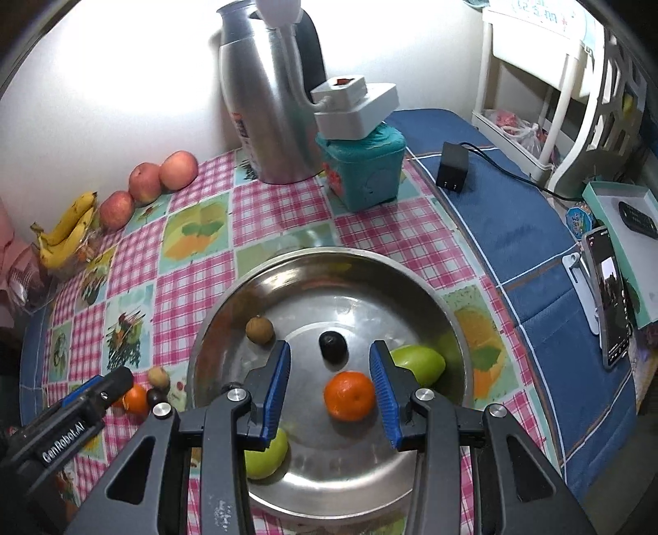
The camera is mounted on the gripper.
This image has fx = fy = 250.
Q: What distance separates the dark plum-like fruit at (332, 346) from the camera?
A: 19.7 cm.
Q: So how far away from us is the spot at (156, 275) in this picture?
A: 28.8 cm.
Q: Check whether the camera can see a steel bowl. Answer yes or no.
A: Yes.
Q: Locate a tan fruit and estimate the distance from the camera (cm).
A: (260, 329), 21.2 cm
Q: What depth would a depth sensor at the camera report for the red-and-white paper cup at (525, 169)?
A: There isn't a red-and-white paper cup in this view.
Q: Which has more distance from the camera: the spot at (330, 471) or the charger at (452, 167)?
A: The charger at (452, 167).
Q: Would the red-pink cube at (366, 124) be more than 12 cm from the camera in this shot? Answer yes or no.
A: I don't see a red-pink cube.
Q: which is nearer, the spot at (197, 413) or the spot at (308, 469)
A: The spot at (197, 413).
